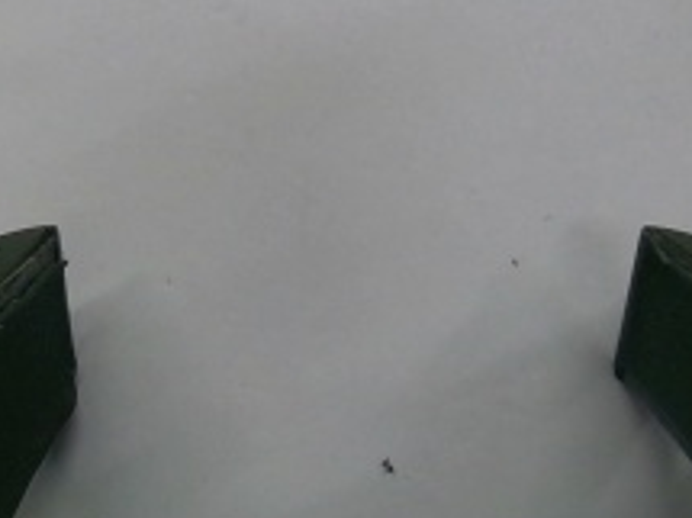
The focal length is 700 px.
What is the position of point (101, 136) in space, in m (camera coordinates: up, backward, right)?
(0.021, -0.120, -0.043)

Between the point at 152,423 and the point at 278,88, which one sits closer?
the point at 152,423

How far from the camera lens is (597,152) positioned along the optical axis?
0.12 m

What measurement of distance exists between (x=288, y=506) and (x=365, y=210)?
0.05 metres

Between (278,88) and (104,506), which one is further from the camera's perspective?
(278,88)

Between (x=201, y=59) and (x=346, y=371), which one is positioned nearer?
(x=346, y=371)

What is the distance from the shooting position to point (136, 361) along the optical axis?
10.3 centimetres

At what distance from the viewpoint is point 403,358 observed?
10.6 cm

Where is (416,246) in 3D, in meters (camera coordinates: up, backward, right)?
(0.002, -0.114, 0.011)

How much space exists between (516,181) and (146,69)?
69 millimetres

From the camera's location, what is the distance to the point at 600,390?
106 mm

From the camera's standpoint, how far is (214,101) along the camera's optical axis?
0.409 ft

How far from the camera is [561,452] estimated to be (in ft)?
0.33

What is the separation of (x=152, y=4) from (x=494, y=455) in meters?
0.10

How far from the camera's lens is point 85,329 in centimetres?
10.4

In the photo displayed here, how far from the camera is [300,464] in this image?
0.10 meters

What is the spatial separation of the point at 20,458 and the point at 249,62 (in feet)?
0.27

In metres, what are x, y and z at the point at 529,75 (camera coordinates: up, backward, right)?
(0.034, -0.132, 0.034)

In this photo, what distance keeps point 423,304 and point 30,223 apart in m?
0.06

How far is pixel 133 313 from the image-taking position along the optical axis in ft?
0.35
